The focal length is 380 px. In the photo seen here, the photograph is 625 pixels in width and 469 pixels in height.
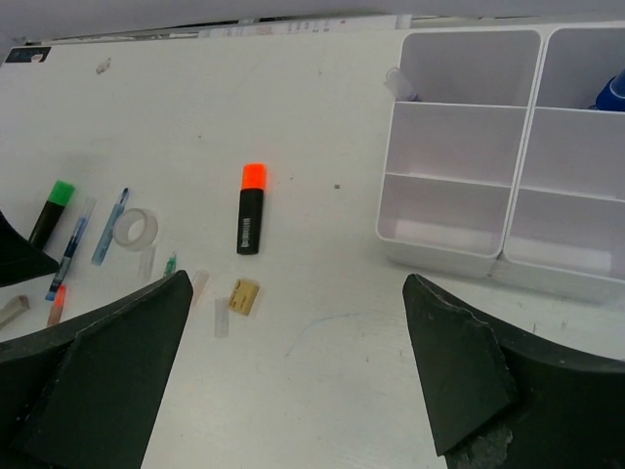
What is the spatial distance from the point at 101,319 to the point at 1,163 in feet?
2.292

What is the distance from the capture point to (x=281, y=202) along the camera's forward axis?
43.0 cm

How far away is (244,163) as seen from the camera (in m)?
0.463

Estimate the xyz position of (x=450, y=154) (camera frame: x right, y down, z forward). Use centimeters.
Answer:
(12.0, -7.4, 33.3)

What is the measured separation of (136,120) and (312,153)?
285mm

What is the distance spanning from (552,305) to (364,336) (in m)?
0.161

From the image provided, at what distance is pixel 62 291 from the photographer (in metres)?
0.477

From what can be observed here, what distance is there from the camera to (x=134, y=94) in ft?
1.866

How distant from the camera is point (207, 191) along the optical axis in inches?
18.33

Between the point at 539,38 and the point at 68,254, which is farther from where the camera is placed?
the point at 68,254

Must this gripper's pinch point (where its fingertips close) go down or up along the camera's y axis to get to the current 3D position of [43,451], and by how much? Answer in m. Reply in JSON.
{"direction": "down", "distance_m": 0.024}

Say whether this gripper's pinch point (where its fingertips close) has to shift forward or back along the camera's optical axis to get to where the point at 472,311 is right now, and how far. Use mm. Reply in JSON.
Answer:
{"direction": "back", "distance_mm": 44}

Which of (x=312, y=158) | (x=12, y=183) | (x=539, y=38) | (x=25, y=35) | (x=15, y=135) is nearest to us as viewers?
(x=539, y=38)

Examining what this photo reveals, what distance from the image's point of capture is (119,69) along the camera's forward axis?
0.600 metres

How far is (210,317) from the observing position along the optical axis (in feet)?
1.340

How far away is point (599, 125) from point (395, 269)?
0.626ft

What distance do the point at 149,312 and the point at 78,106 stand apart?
0.628 meters

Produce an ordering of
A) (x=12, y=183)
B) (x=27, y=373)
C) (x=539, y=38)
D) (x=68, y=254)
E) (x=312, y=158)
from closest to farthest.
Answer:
1. (x=27, y=373)
2. (x=539, y=38)
3. (x=312, y=158)
4. (x=68, y=254)
5. (x=12, y=183)

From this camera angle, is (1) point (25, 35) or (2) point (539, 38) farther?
(1) point (25, 35)

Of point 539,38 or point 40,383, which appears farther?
point 539,38

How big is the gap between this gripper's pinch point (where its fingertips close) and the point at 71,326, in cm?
7.8

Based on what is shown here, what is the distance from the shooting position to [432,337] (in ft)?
0.389

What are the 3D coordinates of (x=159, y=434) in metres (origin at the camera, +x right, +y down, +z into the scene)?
(-0.155, 0.196, 0.382)

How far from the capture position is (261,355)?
0.379m

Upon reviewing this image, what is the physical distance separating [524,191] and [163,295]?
0.249m

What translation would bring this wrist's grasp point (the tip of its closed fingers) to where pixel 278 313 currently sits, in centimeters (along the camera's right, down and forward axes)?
(-2.8, 5.7, 23.8)

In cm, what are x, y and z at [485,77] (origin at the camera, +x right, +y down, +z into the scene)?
(13.7, -12.8, 30.0)
